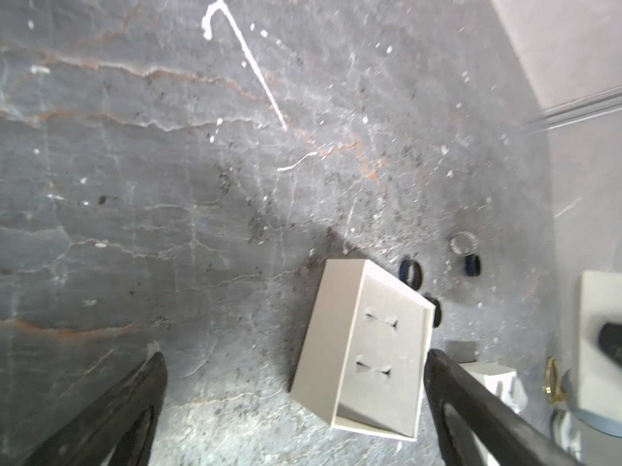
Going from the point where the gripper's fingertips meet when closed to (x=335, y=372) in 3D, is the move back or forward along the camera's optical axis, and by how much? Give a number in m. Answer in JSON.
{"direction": "forward", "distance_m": 0.027}

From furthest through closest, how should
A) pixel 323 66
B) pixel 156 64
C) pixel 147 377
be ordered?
pixel 323 66 → pixel 156 64 → pixel 147 377

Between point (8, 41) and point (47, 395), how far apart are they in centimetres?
10.9

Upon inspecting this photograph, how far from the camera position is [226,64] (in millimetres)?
127

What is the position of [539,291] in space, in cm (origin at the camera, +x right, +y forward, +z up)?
(38.8, 47.3, -9.3)

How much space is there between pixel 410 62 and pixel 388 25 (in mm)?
38

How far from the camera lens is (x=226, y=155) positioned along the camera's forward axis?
0.124 m

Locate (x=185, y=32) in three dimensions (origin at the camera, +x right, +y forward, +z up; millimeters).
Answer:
(-58, 115, 87)

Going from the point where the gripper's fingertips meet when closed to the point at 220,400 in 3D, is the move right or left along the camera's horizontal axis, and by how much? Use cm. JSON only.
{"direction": "left", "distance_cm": 3.5}

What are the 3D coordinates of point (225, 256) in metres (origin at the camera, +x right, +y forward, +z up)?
(-0.041, 0.121, -0.010)

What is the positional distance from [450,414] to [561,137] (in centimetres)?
86.0

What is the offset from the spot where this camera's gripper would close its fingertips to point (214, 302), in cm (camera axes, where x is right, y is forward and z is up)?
(-3.8, 2.0, 1.8)

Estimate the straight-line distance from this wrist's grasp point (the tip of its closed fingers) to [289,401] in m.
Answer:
0.055

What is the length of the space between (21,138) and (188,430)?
0.117 meters

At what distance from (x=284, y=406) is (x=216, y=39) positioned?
178 mm

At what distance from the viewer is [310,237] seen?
15.5 cm

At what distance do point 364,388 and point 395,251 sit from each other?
99 mm

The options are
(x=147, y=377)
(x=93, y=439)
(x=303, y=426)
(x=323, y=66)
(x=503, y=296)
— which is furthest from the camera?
(x=503, y=296)

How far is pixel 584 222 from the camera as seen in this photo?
2.027 feet

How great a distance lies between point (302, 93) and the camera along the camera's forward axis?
15.8cm

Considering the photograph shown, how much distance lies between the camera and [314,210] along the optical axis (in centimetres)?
15.8

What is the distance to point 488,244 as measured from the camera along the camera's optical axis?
338mm

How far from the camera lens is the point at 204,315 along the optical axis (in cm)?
11.3

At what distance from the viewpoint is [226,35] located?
0.128 meters

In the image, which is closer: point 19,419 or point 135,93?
point 19,419

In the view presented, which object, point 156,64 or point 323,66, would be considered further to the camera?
point 323,66

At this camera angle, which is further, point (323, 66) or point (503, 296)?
point (503, 296)
